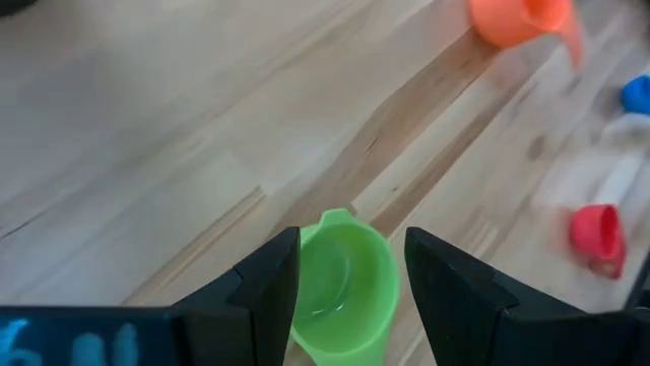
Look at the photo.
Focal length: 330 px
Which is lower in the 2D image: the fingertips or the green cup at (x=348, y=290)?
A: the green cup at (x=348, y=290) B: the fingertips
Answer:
A
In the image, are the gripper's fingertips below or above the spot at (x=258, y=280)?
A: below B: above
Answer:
B
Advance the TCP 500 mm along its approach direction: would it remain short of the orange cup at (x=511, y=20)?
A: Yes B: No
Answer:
B
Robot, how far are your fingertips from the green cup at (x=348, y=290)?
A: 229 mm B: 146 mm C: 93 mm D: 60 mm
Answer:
B
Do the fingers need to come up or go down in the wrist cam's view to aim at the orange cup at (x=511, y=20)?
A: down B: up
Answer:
B
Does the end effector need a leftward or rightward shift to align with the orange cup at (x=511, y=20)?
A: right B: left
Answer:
A
